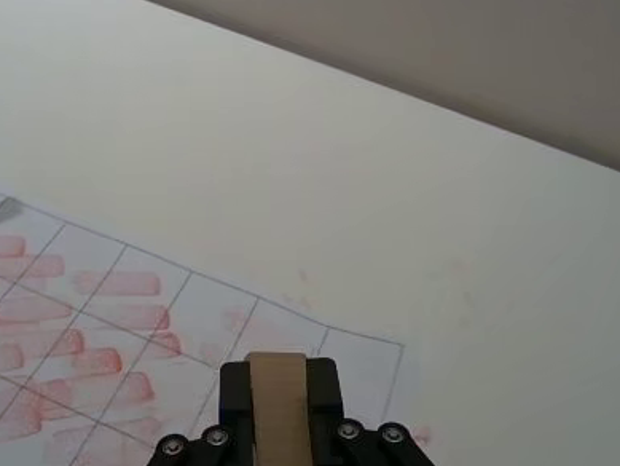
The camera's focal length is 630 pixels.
Q: Which is the closer of the two, point (529, 423) or the stamp seen at (279, 430)?
A: That would be the stamp seen at (279, 430).
Q: how far is point (483, 63) from the stamp seen at (279, 430) in real life
A: Approximately 29.6 centimeters.
Q: Please compute the straight-line distance between point (5, 83) and point (16, 45).
A: I get 3.5 centimeters.
Q: Point (529, 423) from point (333, 125), distance?
A: It comes to 18.1 centimeters.
